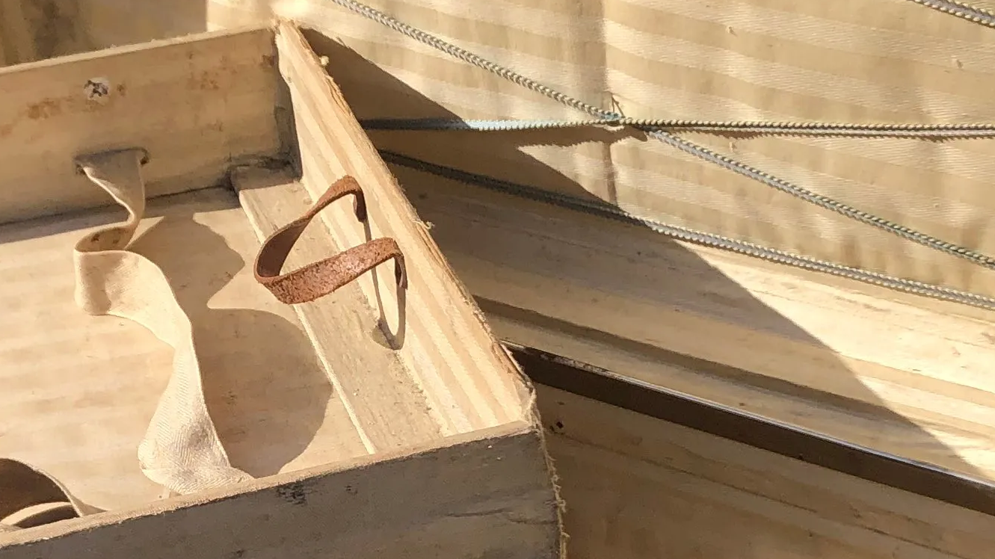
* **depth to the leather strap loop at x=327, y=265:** 136.8 centimeters
